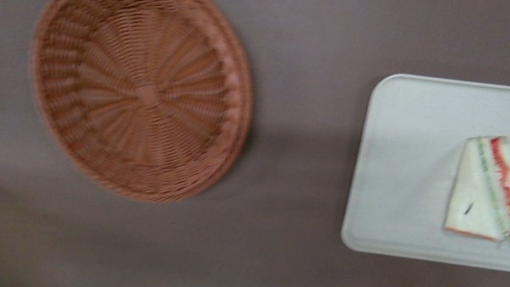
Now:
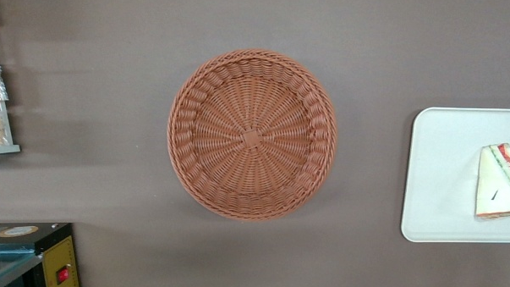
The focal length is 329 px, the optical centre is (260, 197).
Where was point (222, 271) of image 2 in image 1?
[126, 250]
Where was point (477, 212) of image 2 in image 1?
[446, 224]
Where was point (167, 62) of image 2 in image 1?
out of view
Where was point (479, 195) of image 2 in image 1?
[452, 204]
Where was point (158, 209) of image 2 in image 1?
[49, 171]
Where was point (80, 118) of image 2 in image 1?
out of view
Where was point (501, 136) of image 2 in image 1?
[500, 126]
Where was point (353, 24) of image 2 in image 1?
out of view
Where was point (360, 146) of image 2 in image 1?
[297, 118]
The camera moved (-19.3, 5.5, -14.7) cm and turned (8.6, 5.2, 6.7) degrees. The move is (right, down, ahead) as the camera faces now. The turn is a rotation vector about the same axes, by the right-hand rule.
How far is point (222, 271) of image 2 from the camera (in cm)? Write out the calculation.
Same point in image 1: (126, 250)
Lens distortion: small
Without the rotation = (126, 250) rotated by (-8.6, -5.2, -6.7) degrees = (94, 324)
Disparity in x = 94 - 222 = -128 px
Pixels from centre = 94 - 260 = -166 px
Depth = (focal length * move right - pixels from centre * move ahead) / disparity = (329 * (-19.3) - (-166) * (-14.7)) / (-128) = (-6349.7 - 2440.2) / (-128) = -8789.9 / (-128) = 68.7 cm
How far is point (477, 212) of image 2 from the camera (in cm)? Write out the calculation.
Same point in image 1: (446, 224)
Lens distortion: small
Without the rotation = (446, 224) rotated by (-8.6, -5.2, -6.7) degrees = (416, 252)
Disparity in x = 416 - 477 = -61 px
Pixels from centre = 416 - 260 = 156 px
Depth = (focal length * move right - pixels from centre * move ahead) / disparity = (329 * (-19.3) - 156 * (-14.7)) / (-61) = (-6349.7 - (-2293.2)) / (-61) = -4056.5 / (-61) = 66.5 cm
